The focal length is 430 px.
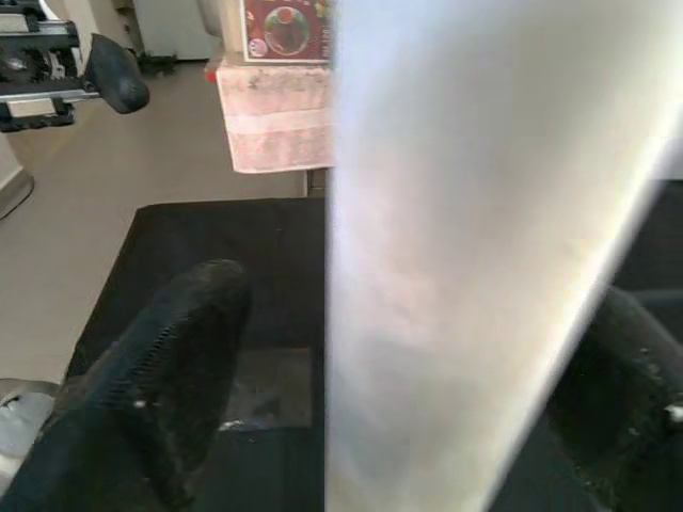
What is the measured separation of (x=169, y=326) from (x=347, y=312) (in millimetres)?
29

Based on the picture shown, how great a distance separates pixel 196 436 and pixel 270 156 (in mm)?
806

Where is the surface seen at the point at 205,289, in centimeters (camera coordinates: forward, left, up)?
(7.7, 2.4, -0.7)

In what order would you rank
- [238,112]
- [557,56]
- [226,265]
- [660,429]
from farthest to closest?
[238,112] → [226,265] → [660,429] → [557,56]

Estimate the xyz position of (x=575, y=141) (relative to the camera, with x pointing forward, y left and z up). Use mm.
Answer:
(41, -22, 10)

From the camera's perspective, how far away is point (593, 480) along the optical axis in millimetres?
68

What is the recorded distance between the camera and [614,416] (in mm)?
65

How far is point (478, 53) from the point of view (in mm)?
37

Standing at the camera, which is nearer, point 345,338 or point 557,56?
point 557,56

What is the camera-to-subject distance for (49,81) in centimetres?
21.6

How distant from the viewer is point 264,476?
0.822 ft

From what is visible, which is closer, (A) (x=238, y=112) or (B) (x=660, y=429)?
(B) (x=660, y=429)

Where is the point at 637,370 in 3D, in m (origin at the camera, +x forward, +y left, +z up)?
(0.061, -0.042, -0.017)

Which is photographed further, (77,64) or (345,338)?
(77,64)

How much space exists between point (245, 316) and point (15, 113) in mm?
198

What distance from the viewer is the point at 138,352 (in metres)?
0.063

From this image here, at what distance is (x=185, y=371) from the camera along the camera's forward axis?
6.6cm

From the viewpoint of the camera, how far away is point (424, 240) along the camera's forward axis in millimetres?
52

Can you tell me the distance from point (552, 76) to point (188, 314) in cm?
6.0

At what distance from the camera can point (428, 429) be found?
0.061 m

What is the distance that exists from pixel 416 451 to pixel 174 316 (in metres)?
0.043

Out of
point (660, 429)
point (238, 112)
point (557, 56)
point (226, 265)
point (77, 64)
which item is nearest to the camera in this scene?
point (557, 56)
